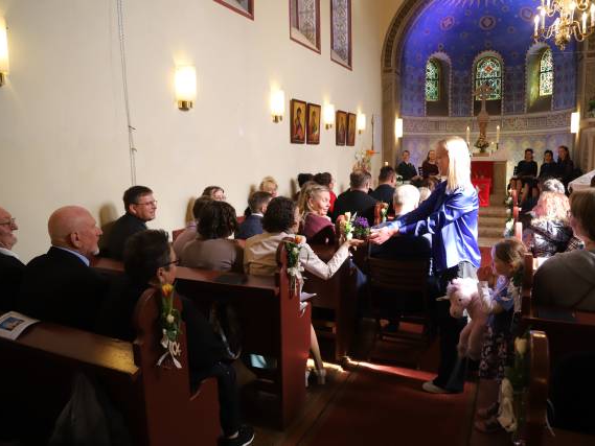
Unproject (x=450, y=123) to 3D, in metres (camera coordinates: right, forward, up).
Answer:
(5.11, 15.63, 3.33)

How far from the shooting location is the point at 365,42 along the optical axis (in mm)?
11803

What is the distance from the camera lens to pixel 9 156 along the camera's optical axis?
338 centimetres

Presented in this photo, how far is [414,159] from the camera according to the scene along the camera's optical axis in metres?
15.2

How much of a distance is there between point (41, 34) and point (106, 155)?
108 cm

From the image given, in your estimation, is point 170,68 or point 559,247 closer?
point 559,247

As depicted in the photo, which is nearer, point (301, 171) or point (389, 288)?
point (389, 288)

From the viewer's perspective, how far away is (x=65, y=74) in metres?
3.82

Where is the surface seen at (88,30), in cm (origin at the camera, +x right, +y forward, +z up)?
(-181, 403, 167)

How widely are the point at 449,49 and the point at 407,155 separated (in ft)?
15.5

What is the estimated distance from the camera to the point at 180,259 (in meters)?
3.52

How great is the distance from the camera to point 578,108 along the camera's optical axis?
11915mm

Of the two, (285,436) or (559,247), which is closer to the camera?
(285,436)

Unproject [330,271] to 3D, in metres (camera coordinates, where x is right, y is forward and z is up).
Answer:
(0.25, 3.43, -0.35)

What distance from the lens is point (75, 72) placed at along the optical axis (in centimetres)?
392

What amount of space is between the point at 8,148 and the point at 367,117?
10.0m

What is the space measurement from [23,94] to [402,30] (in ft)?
38.1

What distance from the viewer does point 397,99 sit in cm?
1371

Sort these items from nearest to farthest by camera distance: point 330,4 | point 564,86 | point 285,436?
1. point 285,436
2. point 330,4
3. point 564,86

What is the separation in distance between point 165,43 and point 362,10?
7768mm

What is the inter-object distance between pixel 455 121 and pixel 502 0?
3.75 metres

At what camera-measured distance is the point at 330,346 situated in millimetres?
4243

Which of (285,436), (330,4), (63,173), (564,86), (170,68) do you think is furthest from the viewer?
(564,86)
